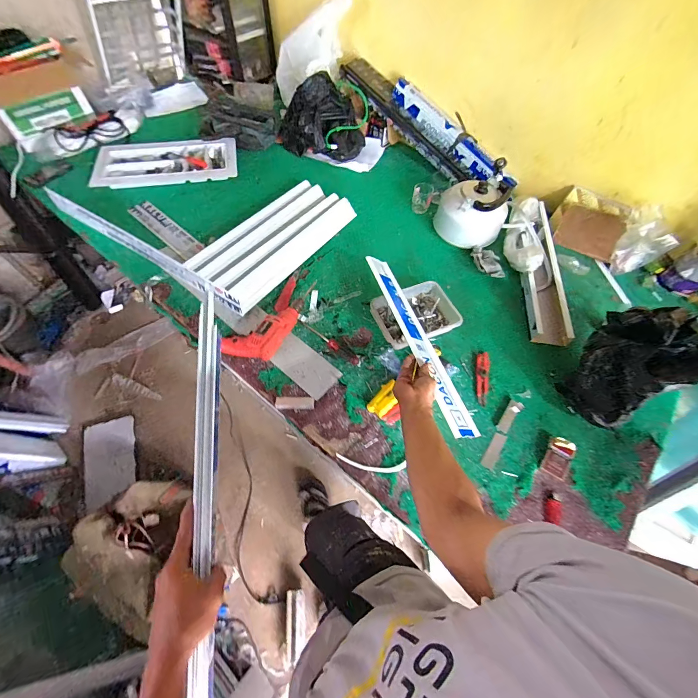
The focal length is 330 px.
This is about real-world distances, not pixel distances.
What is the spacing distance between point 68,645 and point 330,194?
1636 mm

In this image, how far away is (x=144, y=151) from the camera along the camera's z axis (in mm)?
1249

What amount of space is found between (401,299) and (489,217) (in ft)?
1.350

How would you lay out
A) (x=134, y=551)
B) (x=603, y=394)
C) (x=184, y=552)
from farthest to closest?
(x=134, y=551) → (x=603, y=394) → (x=184, y=552)

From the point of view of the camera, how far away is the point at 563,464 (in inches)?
30.39

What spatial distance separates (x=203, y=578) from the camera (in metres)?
0.411

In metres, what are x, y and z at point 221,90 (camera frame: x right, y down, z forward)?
(-0.575, -1.165, 1.498)

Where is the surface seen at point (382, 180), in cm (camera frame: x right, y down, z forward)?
(13.3, -66.4, 130.9)

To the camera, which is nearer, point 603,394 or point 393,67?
point 603,394

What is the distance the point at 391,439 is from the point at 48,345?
1694 mm

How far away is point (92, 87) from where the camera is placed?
1.349 m

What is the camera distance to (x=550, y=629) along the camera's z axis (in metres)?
0.213

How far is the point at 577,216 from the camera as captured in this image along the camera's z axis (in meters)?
1.130

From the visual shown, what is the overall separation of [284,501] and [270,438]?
24.9 centimetres

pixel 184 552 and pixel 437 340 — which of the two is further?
pixel 437 340

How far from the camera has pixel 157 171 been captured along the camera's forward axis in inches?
47.84

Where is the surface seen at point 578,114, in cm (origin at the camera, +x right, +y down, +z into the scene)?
(71.5, -73.1, 103.4)

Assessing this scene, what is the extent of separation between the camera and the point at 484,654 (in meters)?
0.220

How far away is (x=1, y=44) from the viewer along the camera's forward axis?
3.740ft

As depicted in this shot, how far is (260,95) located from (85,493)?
1.784 meters

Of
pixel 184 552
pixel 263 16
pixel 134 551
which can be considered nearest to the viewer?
pixel 184 552

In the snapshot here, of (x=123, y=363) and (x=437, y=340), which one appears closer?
(x=437, y=340)

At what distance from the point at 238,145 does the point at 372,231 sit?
26.82 inches
